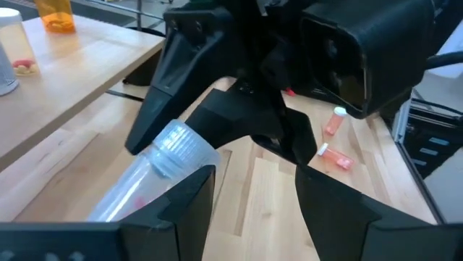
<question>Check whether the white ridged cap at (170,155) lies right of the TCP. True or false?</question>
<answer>false</answer>
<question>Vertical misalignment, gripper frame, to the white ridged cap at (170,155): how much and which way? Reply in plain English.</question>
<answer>The gripper-frame vertical offset from the gripper line to the white ridged cap at (170,155) comes out to 8 millimeters up.</answer>
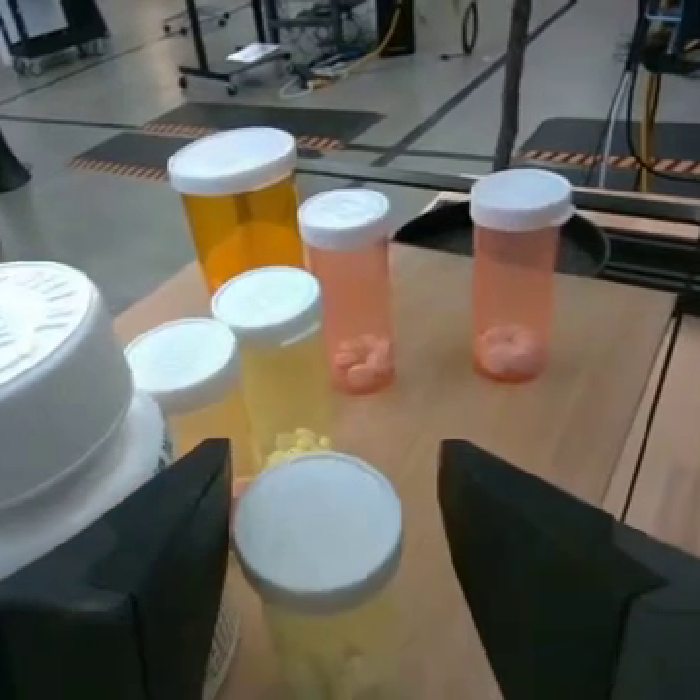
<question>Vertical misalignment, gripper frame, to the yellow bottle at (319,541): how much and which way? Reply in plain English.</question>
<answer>The gripper-frame vertical offset from the gripper line to the yellow bottle at (319,541) comes out to 2 millimeters down.</answer>
